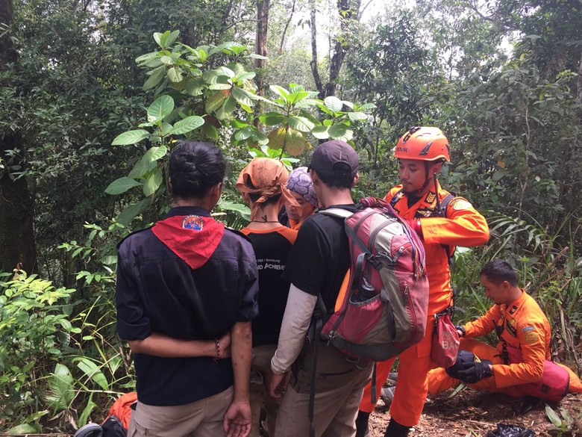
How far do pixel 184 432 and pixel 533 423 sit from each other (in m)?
2.88

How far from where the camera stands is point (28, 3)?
6129 millimetres

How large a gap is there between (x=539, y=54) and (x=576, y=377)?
5.42m

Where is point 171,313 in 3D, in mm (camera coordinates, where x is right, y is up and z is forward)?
(-446, -355, 1583)

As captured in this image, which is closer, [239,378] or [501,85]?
[239,378]

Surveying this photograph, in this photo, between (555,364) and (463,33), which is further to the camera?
(463,33)

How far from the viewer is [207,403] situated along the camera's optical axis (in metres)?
1.68

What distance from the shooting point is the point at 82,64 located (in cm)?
535

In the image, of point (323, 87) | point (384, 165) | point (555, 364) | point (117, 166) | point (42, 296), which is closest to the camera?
point (42, 296)

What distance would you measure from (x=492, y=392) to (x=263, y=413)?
2.05 meters

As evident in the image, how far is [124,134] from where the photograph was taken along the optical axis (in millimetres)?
3041

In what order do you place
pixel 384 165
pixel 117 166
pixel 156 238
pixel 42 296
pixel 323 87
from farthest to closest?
pixel 323 87 > pixel 384 165 > pixel 117 166 > pixel 42 296 > pixel 156 238

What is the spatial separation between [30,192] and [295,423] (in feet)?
17.2

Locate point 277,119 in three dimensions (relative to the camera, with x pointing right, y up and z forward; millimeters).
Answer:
(-118, 840, 3602)

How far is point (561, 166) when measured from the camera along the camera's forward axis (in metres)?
5.57

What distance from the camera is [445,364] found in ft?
8.60

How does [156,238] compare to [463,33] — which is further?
[463,33]

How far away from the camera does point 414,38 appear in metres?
8.29

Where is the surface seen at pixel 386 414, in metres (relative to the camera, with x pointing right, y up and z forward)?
(0.78, -1.61, 3.48)

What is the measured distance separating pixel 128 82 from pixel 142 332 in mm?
4526

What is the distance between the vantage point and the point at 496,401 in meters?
3.60

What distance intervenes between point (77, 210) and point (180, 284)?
3.98 metres

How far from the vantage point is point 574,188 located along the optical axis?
18.6 feet
